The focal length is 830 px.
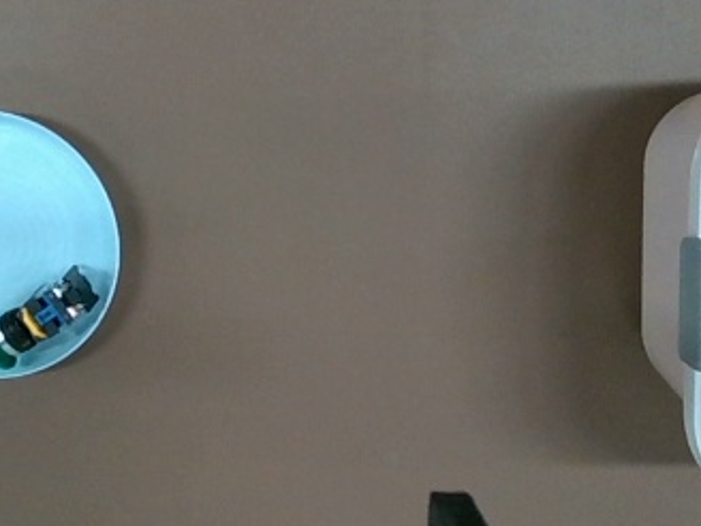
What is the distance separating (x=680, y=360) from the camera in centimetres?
45.1

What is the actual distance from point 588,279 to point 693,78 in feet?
0.47

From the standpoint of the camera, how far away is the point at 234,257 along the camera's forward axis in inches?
21.98

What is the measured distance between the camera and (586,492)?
0.61 m

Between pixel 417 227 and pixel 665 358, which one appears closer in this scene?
pixel 665 358

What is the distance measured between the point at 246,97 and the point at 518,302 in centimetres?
22.7

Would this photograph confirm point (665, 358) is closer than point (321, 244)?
Yes

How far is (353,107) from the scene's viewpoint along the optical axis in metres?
0.54

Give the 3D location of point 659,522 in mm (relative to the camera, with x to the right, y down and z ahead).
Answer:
(209, 177, 614)

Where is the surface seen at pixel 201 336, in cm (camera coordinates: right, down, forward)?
(-10.3, 5.0, 56.9)

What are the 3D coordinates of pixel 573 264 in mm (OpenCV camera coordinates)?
(145, -1, 571)

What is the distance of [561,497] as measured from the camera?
607 mm

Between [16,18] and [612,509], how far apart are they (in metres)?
0.53

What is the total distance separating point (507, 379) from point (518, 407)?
2.1 cm

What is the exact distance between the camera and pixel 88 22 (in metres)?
0.52

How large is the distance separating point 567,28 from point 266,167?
21.2 cm

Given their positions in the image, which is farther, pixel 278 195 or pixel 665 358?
pixel 278 195

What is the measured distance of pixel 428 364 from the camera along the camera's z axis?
22.89 inches

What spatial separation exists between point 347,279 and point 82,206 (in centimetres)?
18.5

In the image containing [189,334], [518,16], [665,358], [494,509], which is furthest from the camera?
[494,509]

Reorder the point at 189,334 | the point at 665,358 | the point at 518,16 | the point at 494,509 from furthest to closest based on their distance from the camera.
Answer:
the point at 494,509
the point at 189,334
the point at 518,16
the point at 665,358

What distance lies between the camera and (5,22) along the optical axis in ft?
1.69

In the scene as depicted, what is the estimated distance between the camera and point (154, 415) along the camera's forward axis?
22.82 inches
